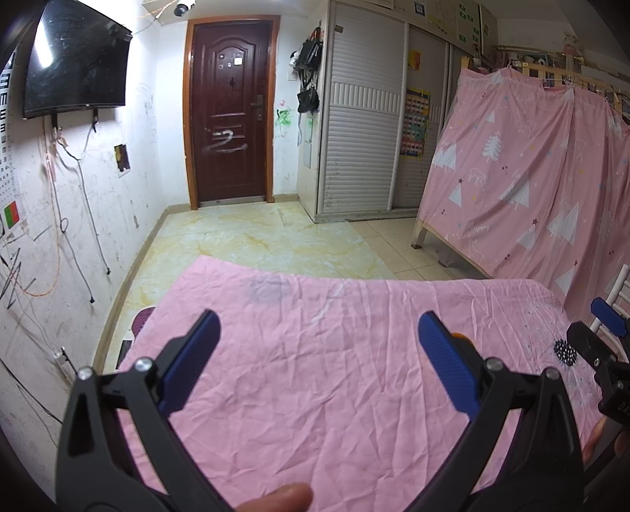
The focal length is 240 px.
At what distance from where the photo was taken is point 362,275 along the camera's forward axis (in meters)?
1.562

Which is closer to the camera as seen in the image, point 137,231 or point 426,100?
point 137,231

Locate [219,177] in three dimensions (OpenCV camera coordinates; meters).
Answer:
(-1.016, -0.733, 2.260)

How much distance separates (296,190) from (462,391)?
2.626m

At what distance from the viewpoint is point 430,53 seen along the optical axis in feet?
5.195

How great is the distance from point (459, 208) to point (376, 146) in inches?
36.40

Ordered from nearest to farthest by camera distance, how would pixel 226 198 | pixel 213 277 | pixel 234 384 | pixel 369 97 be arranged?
pixel 234 384 → pixel 213 277 → pixel 369 97 → pixel 226 198

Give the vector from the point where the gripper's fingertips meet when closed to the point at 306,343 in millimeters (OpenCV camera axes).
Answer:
(-11, 51, 79)

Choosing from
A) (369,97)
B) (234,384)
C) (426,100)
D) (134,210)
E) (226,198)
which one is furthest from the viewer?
(226,198)

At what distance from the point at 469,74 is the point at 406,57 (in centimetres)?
66.0

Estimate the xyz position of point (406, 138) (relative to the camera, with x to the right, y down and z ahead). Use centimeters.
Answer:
(82.1, -104.1, 201.3)

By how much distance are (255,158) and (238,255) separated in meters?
1.153

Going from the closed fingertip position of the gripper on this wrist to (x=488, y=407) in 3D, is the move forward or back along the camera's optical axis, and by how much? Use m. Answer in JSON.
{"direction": "back", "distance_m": 0.085}

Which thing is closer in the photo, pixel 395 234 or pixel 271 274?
pixel 271 274

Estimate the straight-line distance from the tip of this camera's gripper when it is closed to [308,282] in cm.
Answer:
15.4

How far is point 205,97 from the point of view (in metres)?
1.802

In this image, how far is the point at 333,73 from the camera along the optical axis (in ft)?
4.923

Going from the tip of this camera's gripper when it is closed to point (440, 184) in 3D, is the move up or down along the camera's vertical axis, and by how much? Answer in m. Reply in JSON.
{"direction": "up", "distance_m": 0.490}

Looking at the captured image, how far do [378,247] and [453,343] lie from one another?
184.2cm

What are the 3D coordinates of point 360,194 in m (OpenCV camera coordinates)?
(0.373, -0.492, 2.140)

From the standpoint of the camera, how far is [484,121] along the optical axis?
113.7 centimetres

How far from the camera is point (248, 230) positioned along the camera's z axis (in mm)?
1975

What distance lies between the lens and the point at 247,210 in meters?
2.316

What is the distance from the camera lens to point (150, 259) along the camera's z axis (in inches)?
59.33

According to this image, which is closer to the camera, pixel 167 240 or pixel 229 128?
pixel 167 240

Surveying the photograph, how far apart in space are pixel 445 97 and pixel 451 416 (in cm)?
267.4

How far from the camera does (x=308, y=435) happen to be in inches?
5.32
